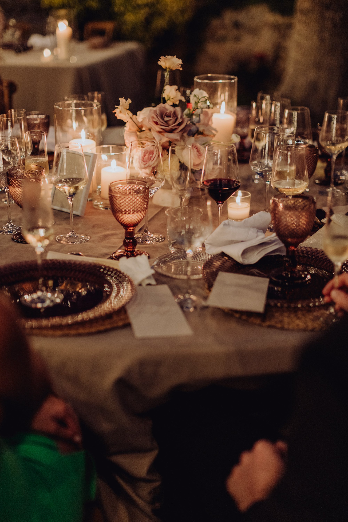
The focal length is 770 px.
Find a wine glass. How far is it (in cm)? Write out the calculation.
Position in the image: (38, 237)
Endpoints: (35, 179), (42, 309)
Size in the image = √((42 − 35)² + (309 − 179)²) = 130 px
Actual size ≈ 23.8 cm
Depth = focal length × actual size ÷ size in the image = 770 × 23.8 ÷ 130 = 141.0 cm
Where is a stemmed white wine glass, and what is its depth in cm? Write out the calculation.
Position in the image: (148, 174)
Endpoints: (144, 140), (150, 244)
Size in the image = √((150 − 144)² + (244 − 140)²) = 104 px
Actual size ≈ 24.6 cm
Depth = focal length × actual size ÷ size in the image = 770 × 24.6 ÷ 104 = 182.1 cm
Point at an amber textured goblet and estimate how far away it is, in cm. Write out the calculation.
Position in the image: (291, 234)
Endpoints: (288, 285), (295, 195)
Size in the image = √((295 − 288)² + (285 − 195)²) = 90 px
Actual size ≈ 17.2 cm
Depth = focal length × actual size ÷ size in the image = 770 × 17.2 ÷ 90 = 147.2 cm
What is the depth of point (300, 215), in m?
1.448
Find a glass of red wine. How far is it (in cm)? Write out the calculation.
Position in the image: (220, 172)
Endpoints: (220, 143), (220, 222)
Size in the image = 222 − 143 = 79 px
Actual size ≈ 17.6 cm
Depth = focal length × actual size ÷ size in the image = 770 × 17.6 ÷ 79 = 171.5 cm
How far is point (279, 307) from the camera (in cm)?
138.2
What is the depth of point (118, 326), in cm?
132.3
